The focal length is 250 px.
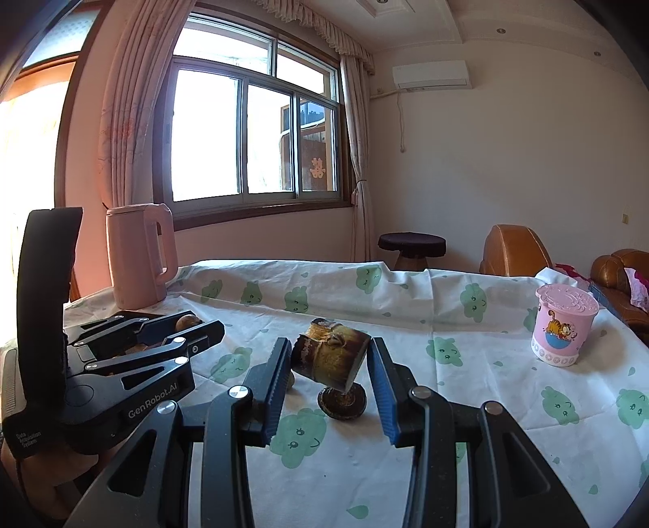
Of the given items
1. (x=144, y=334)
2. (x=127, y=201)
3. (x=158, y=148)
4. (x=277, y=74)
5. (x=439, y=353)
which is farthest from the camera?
(x=277, y=74)

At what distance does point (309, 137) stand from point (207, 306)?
1978mm

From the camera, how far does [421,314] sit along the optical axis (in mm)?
345

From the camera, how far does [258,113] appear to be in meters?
1.445

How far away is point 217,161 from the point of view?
1298mm

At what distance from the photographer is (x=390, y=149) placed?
7.416 feet

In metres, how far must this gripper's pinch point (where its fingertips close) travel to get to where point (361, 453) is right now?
0.106

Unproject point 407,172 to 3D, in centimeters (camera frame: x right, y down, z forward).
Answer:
(80.6, -107.5, 224.3)

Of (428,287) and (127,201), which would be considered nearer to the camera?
(428,287)

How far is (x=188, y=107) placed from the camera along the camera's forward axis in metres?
1.018

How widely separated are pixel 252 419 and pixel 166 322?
0.466 ft

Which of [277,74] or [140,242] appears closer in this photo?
[140,242]

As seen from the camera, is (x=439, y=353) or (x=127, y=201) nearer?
(x=439, y=353)

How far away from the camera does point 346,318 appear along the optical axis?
14.81 inches

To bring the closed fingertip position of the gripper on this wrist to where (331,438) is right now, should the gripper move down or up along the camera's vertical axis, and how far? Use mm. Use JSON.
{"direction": "down", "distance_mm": 94}

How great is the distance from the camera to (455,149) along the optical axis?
191.1cm

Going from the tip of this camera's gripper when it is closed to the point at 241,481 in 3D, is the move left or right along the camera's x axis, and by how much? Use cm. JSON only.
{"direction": "left", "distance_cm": 2.2}

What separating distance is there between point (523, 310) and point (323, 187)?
214.7cm

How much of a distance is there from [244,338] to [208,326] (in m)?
0.173

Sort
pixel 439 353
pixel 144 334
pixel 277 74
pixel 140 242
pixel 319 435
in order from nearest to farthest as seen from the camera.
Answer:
pixel 144 334 → pixel 319 435 → pixel 439 353 → pixel 140 242 → pixel 277 74

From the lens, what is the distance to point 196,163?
1.189 meters

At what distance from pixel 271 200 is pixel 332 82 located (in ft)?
5.129

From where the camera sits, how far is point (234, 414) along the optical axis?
0.208 ft

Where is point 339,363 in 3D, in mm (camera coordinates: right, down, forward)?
(5, 37, 106)

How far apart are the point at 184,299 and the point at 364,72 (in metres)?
2.781

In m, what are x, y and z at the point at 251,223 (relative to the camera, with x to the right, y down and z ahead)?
(-0.476, -0.355, 1.489)

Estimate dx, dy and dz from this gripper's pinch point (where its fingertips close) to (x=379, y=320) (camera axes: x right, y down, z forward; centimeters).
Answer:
(7.6, 2.4, 23.3)
